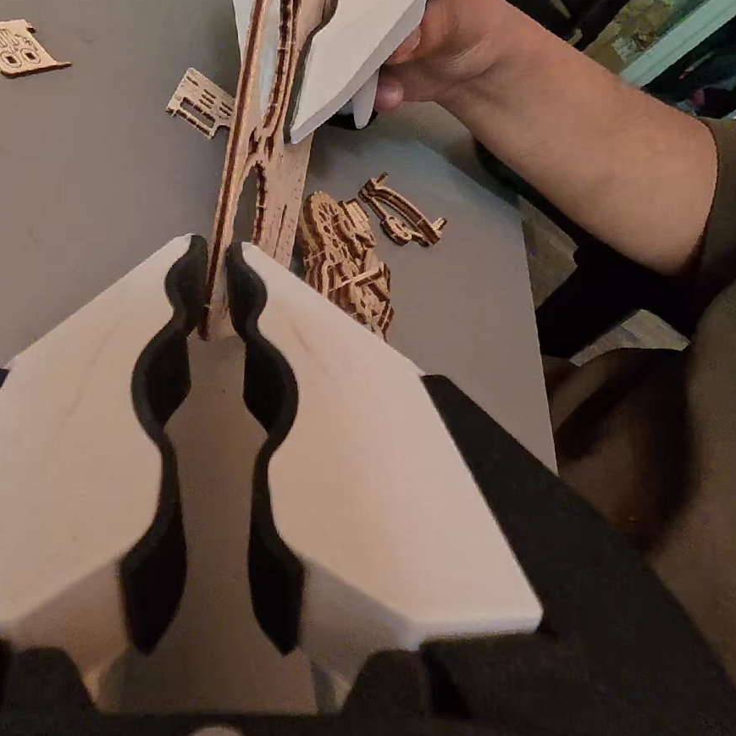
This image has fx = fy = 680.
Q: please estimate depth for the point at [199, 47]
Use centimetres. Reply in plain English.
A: Looks like 29 cm.
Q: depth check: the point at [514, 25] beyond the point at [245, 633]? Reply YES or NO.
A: YES
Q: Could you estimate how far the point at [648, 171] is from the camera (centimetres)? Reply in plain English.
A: Looks like 40 cm.
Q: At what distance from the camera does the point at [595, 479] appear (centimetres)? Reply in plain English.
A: Somewhere near 36 cm.
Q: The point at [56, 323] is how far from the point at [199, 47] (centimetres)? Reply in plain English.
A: Estimated: 18 cm.
